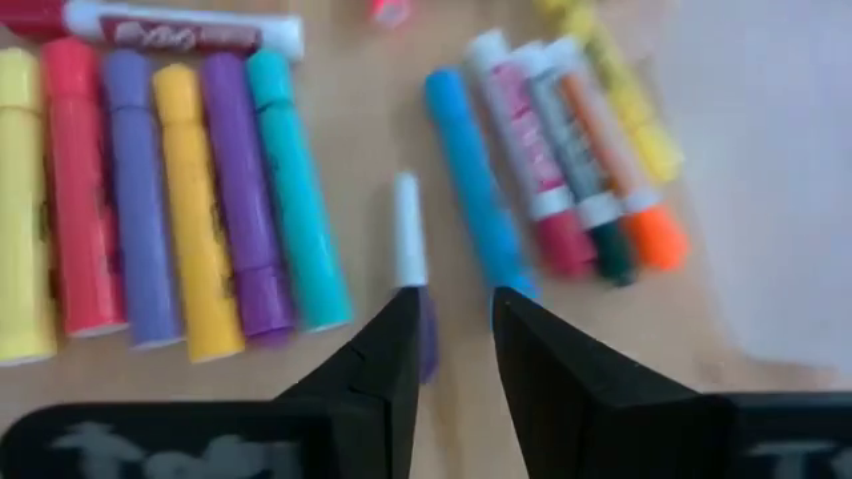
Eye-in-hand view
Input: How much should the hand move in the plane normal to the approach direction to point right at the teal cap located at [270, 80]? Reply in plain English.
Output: Move the gripper 7.5cm to the left and 5.5cm up.
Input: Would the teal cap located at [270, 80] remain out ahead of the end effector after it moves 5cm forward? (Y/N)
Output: Y.
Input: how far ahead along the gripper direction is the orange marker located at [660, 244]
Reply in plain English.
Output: Roughly 7.8cm.
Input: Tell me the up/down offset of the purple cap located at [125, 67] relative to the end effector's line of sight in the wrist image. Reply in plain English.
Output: 6.0cm up.
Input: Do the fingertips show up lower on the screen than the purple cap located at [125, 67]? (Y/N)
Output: Y.
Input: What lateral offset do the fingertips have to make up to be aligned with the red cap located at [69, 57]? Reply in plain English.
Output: 15.1cm to the left, roughly.
